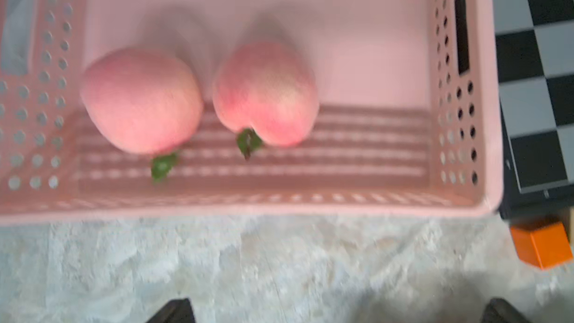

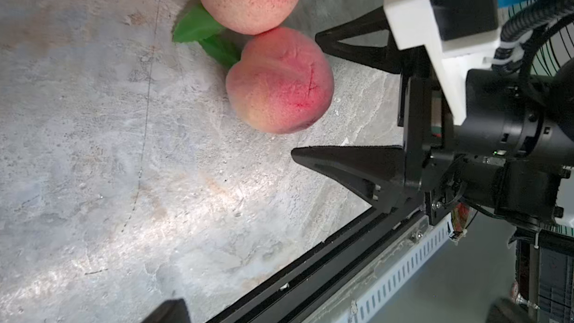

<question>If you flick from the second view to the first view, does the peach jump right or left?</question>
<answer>Left.</answer>
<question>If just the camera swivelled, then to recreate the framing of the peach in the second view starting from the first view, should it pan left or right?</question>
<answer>Left.</answer>
